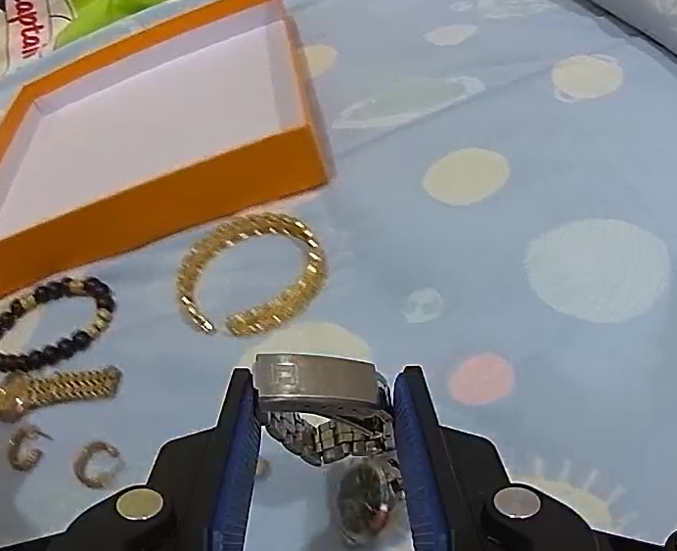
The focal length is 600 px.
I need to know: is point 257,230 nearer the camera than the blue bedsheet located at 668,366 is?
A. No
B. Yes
A
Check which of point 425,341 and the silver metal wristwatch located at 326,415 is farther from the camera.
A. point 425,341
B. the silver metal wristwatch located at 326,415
A
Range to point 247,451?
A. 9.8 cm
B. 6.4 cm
A
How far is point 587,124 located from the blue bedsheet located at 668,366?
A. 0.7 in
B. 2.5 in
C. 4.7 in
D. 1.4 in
C
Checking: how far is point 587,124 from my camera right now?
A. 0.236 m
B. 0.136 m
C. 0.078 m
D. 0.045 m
A
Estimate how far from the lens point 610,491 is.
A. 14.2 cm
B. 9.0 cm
A
